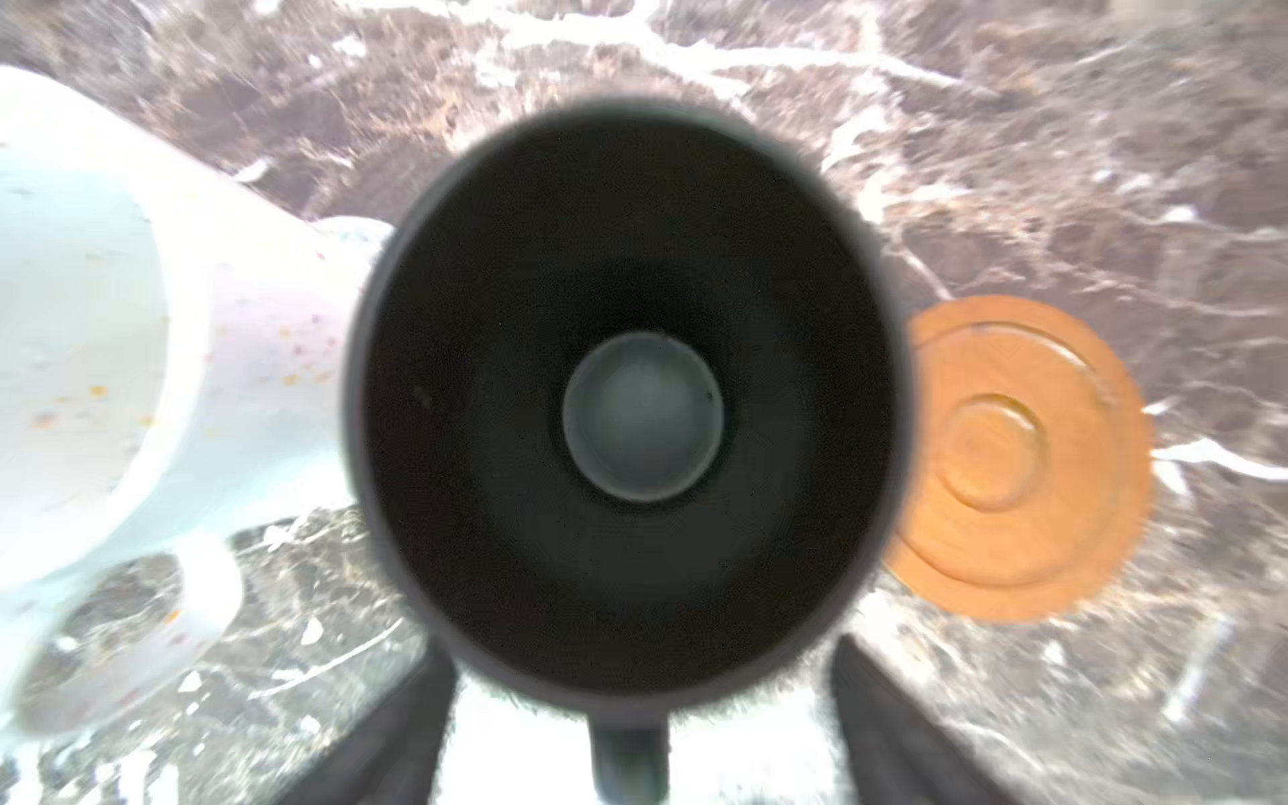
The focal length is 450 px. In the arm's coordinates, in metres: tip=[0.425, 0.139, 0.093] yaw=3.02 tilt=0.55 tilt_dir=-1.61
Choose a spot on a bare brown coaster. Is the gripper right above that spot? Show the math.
Bare brown coaster: at (1010, 460)
Where the gripper would land: (634, 659)
Error right in the image: about 0.134 m
Error up in the image: about 0.035 m
Image right, in the arm's axes = (cos(yaw), sin(yaw)) = (cos(3.02), sin(3.02)) = (-0.993, 0.121)
Image up, in the arm's axes = (-sin(yaw), cos(yaw)) = (-0.121, -0.993)
Move = error right * image right + error up * image up = 0.134 * (-0.993, 0.121) + 0.035 * (-0.121, -0.993) = (-0.137, -0.019) m
Goal = tip + move = (0.425, 0.139) + (-0.137, -0.019) = (0.288, 0.120) m
Length of the move = sqrt((-0.137)^2 + (-0.019)^2) = 0.138 m
Lined up (within 0.02 m)? 0.138 >= 0.02, so no
